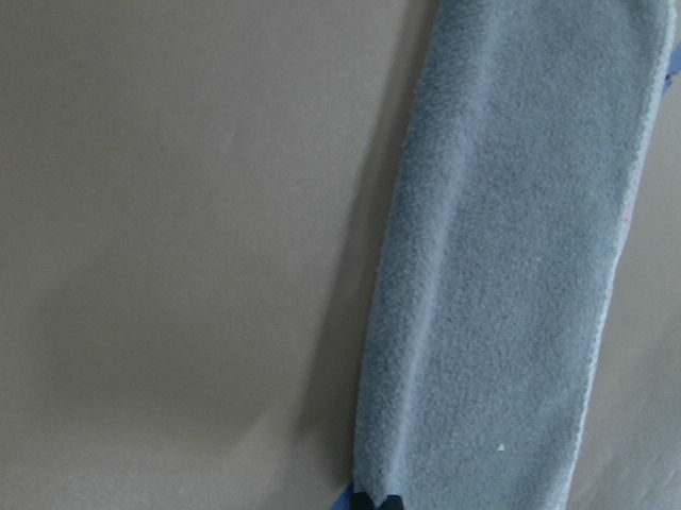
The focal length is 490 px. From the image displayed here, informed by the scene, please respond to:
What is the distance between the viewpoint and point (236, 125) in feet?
0.503

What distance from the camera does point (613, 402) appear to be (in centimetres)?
24.5

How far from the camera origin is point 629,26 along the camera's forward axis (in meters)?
0.201

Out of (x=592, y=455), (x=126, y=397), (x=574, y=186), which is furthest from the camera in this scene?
(x=592, y=455)

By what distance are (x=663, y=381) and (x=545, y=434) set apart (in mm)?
107

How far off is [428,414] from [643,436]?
0.158 metres

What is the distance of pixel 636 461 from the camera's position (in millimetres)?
261

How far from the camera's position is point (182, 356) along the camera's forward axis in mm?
155

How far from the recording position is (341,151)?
0.168 metres

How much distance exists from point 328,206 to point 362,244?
0.060 feet

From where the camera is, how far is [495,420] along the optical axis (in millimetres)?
191

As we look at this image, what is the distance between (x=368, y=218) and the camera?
6.81 inches

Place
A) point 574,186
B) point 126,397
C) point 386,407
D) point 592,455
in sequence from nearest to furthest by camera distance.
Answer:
1. point 126,397
2. point 386,407
3. point 574,186
4. point 592,455

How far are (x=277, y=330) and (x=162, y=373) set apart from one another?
38 mm

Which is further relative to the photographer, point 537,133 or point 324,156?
point 537,133

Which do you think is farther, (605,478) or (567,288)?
(605,478)

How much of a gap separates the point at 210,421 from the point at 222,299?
0.040 m

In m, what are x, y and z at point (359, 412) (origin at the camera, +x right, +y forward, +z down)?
(0.007, 0.177, 0.056)

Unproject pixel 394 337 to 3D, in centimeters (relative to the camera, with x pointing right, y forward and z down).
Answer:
(1.9, 17.5, 2.8)

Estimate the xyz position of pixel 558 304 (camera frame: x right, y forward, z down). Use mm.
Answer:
(88, 200, 19)

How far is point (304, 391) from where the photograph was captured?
0.171m

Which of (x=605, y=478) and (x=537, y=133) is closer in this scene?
(x=537, y=133)

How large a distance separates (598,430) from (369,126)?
0.619 ft
